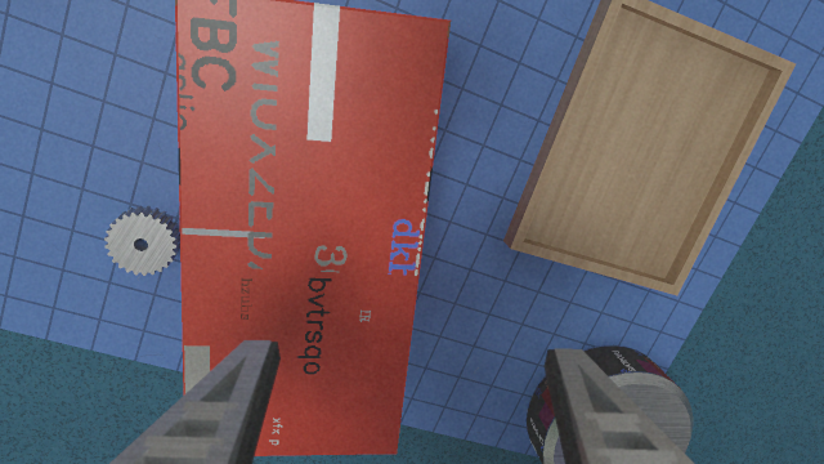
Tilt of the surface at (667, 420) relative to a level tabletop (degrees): 0°
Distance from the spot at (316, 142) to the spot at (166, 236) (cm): 11.5 cm
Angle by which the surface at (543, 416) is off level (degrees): 90°
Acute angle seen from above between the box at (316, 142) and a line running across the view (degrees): 84°
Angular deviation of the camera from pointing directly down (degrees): 21°
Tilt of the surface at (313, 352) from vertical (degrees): 90°
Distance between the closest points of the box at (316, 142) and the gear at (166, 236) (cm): 1.9 cm
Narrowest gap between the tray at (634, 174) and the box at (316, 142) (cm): 5.9 cm
